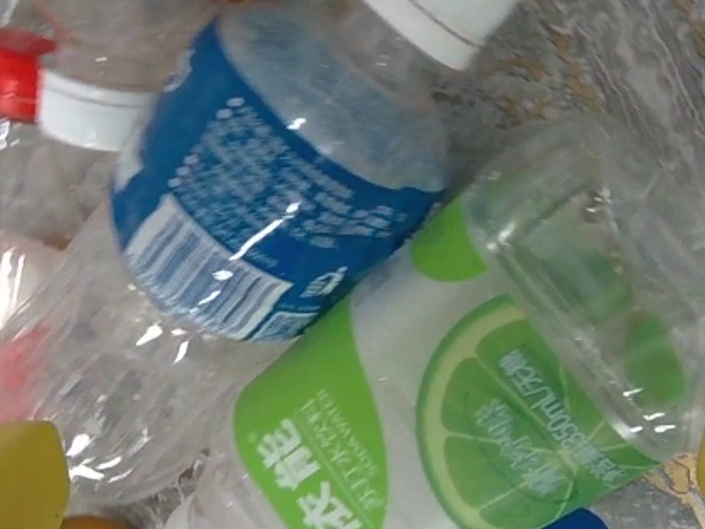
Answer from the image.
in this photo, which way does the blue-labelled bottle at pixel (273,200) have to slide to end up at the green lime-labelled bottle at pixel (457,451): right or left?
Right.
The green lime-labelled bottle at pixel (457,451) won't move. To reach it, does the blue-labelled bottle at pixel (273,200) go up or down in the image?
Down.
